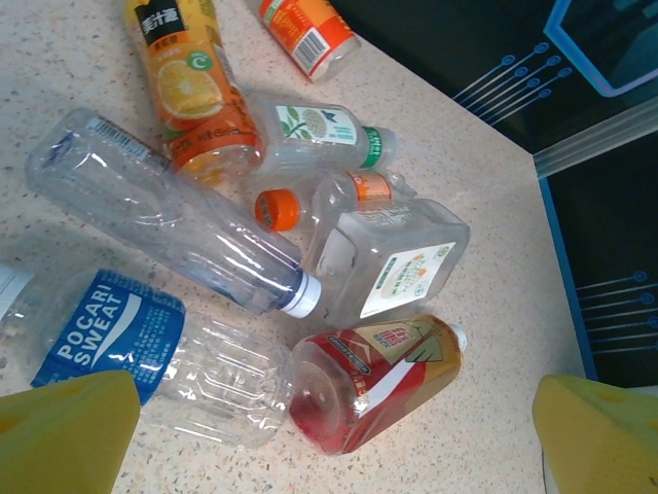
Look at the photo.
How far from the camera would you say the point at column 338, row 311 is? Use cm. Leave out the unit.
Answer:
28.6
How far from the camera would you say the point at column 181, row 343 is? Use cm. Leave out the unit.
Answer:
19.4
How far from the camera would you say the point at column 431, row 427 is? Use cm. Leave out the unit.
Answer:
36.7
